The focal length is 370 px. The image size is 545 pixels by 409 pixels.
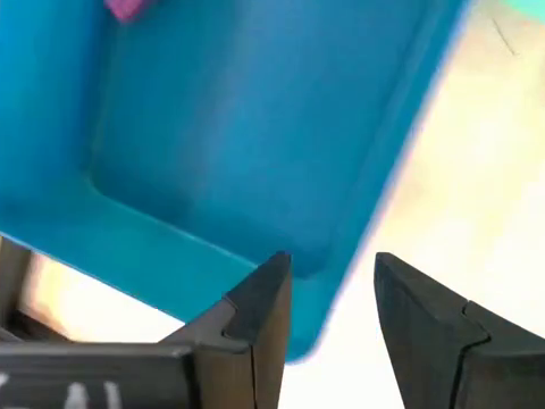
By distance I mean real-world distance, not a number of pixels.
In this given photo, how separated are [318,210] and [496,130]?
10.3cm

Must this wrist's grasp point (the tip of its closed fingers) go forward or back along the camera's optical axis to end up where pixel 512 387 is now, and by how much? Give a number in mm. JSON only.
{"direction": "back", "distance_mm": 62}

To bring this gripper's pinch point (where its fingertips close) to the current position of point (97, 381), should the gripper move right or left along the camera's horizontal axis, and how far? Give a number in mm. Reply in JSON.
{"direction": "left", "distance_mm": 37}

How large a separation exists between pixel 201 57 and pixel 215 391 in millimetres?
212

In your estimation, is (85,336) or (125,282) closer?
(125,282)

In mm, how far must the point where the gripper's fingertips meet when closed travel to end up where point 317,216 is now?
105

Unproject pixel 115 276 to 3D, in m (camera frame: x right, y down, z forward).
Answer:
(-0.077, 0.035, 0.187)

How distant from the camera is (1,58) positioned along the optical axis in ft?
0.602

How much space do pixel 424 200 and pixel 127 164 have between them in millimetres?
183

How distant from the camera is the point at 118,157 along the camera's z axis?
24.6 cm

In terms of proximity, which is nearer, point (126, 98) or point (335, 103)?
point (335, 103)

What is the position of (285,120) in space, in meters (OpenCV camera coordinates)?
(0.008, -0.047, 0.210)

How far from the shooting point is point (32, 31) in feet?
0.615

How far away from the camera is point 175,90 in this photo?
0.227 meters

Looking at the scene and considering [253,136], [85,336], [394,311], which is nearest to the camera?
[394,311]

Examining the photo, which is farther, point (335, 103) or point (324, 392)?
point (324, 392)

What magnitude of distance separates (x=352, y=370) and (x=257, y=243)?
0.097 metres

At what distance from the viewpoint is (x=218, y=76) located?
0.218 metres

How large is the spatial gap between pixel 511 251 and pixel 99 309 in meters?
0.266

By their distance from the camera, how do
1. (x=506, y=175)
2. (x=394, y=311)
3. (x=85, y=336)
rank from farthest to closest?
1. (x=85, y=336)
2. (x=506, y=175)
3. (x=394, y=311)

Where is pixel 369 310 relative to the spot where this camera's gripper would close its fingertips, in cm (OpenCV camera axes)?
(3.7, 4.2, 10.3)

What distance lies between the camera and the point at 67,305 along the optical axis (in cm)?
27.5

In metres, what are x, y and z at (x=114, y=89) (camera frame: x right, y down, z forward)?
(-0.098, -0.072, 0.239)

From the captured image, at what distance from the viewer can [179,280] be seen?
0.196m

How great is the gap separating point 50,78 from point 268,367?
203 millimetres

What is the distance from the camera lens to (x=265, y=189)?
8.63 inches

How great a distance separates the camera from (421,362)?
72 mm
